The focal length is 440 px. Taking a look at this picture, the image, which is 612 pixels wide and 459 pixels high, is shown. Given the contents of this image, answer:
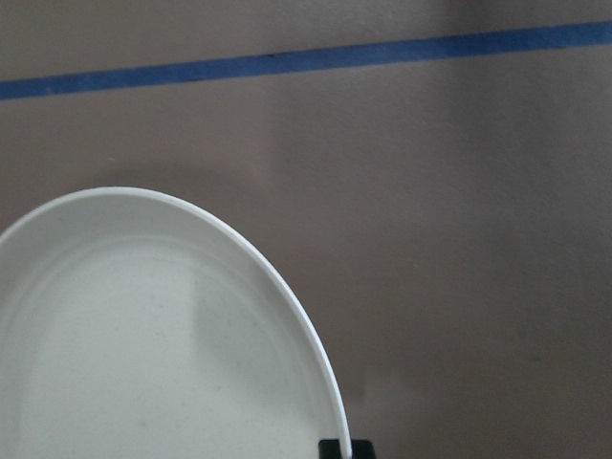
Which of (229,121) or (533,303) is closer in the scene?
(533,303)

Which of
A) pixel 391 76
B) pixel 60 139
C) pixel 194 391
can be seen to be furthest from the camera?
pixel 60 139

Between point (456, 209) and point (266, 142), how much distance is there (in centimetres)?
10.3

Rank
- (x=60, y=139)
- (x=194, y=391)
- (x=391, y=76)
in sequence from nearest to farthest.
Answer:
(x=194, y=391) < (x=391, y=76) < (x=60, y=139)

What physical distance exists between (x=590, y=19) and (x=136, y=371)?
26.7 centimetres

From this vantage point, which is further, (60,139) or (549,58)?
(60,139)

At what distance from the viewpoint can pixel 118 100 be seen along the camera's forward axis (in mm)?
251

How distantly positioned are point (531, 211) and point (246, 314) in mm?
141

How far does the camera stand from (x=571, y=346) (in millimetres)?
203

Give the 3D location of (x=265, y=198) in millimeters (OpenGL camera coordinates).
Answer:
(-22, 16, -234)

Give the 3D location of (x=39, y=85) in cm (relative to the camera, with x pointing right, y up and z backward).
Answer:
(-15.9, 8.5, -26.2)

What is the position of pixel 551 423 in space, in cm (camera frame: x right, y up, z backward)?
(11.2, -9.0, -20.2)

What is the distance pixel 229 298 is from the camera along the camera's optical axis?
0.648ft

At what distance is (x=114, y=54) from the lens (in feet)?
0.83

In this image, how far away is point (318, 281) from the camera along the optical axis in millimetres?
225

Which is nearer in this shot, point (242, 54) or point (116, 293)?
point (116, 293)

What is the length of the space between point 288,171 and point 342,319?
0.08 meters

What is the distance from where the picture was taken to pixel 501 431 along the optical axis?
0.21m

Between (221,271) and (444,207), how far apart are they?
11.1 cm

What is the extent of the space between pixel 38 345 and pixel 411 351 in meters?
0.18

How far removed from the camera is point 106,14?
253mm

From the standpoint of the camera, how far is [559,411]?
0.663 ft

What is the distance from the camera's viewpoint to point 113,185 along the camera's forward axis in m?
0.25
